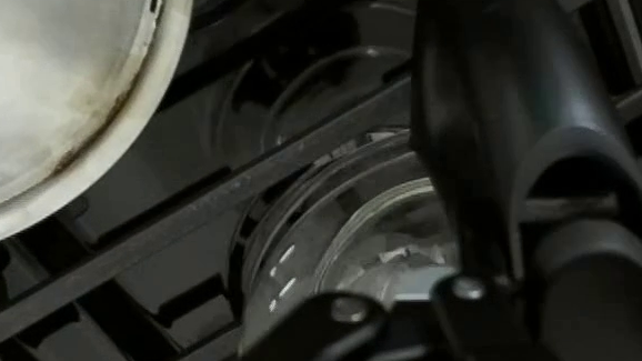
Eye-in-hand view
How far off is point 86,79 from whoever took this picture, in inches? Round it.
9 in.
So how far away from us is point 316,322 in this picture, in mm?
117 mm.
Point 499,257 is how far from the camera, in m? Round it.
0.14 m.
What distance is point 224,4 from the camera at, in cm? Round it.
28 cm.
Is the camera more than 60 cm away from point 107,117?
Nope.
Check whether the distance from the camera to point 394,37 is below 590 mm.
Yep.
